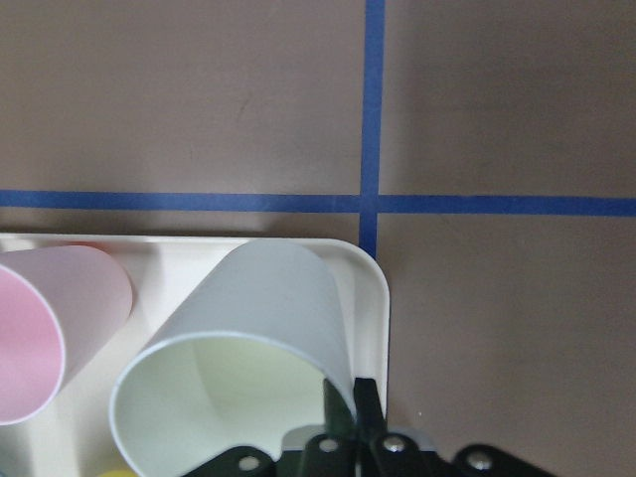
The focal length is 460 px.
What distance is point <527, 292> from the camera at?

259 mm

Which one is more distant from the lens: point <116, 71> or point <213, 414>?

Point <116, 71>

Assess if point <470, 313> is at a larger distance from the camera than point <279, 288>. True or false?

True

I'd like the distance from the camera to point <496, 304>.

261 mm

